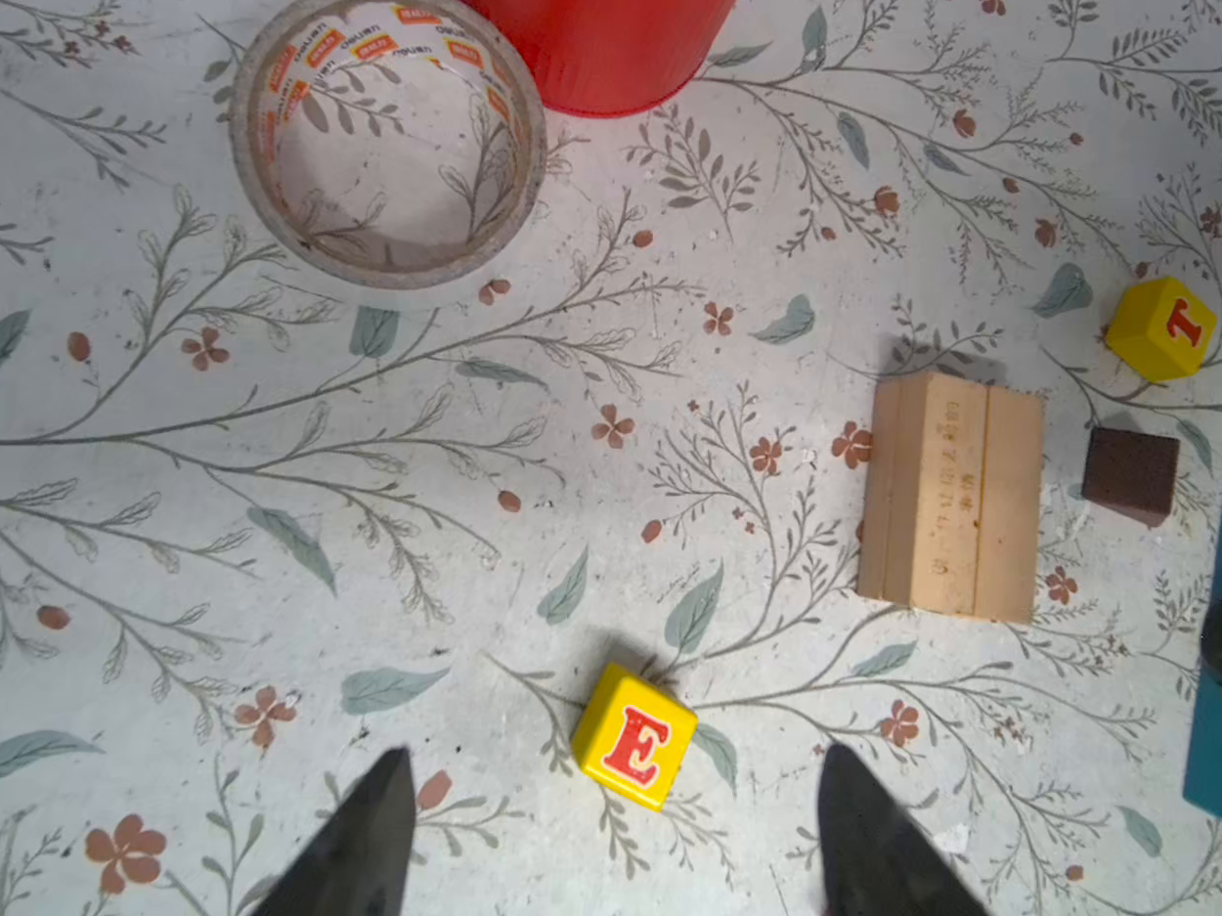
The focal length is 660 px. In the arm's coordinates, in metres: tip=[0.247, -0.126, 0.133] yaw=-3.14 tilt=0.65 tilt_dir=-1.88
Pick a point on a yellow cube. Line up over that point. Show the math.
Yellow cube: at (636, 729)
Going straight down, the gripper lands at: (519, 640)
Error right in the picture ≈ 0.034 m
Error up in the picture ≈ -0.023 m
Picture right, in the arm's axes = (cos(yaw), sin(yaw)) = (cos(-3.14), sin(-3.14)) = (-1.000, -0.002)
Picture up, in the arm's axes = (-sin(yaw), cos(yaw)) = (0.002, -1.000)
Move = error right × picture right + error up × picture up = 0.034 × (-1.000, -0.002) + (-0.023) × (0.002, -1.000) = (-0.034, 0.023) m
New position = tip + move = (0.247, -0.126) + (-0.034, 0.023) = (0.213, -0.103) m
Distance to move = √((-0.034)² + 0.023²) = 0.041 m
Already lined up (within 0.02 m)? 0.041 ≥ 0.02, so no
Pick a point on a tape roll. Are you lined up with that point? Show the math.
Tape roll: at (389, 143)
Going straight down, the gripper lands at: (519, 640)
Error right in the picture ≈ -0.047 m
Error up in the picture ≈ 0.152 m
Picture right, in the arm's axes = (cos(yaw), sin(yaw)) = (cos(-3.14), sin(-3.14)) = (-1.000, -0.002)
Picture up, in the arm's axes = (-sin(yaw), cos(yaw)) = (0.002, -1.000)
Move = error right × picture right + error up × picture up = -0.047 × (-1.000, -0.002) + 0.152 × (0.002, -1.000) = (0.047, -0.152) m
New position = tip + move = (0.247, -0.126) + (0.047, -0.152) = (0.294, -0.278) m
Distance to move = √(0.047² + (-0.152)²) = 0.159 m
Lined up (within 0.02 m)? 0.159 ≥ 0.02, so no
